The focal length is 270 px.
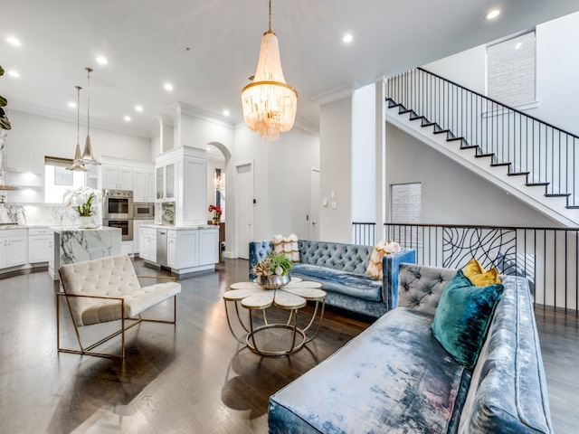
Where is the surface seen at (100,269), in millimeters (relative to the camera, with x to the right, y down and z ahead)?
(-1922, 539, 2766)

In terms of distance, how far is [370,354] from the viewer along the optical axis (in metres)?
1.49

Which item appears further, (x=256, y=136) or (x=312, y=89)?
(x=256, y=136)

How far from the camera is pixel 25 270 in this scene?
5531mm

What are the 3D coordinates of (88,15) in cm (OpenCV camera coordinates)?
(-245, -245, 330)

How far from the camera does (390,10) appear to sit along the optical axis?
3.15m

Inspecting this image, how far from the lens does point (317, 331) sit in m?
2.59

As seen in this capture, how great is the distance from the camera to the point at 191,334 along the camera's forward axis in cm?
277

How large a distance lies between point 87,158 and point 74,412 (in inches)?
182

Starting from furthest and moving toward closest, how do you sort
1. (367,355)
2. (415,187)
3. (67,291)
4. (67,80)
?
1. (415,187)
2. (67,80)
3. (67,291)
4. (367,355)

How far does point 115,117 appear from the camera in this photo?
6711mm

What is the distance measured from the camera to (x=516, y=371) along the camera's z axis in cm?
74

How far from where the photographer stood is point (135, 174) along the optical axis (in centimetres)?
724

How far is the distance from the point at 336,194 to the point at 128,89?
4558 mm

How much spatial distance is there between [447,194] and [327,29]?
4.41 metres

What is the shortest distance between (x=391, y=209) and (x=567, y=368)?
5.04m

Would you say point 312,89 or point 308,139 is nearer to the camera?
point 312,89

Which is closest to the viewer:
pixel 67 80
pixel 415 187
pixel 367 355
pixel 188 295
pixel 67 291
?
pixel 367 355

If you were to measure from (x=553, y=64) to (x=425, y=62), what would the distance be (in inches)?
114

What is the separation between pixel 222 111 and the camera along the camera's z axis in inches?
250

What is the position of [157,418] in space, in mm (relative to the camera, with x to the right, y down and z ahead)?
(-800, 1223, 1649)

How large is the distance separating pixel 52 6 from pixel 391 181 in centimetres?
673

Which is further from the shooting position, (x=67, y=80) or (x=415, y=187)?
(x=415, y=187)
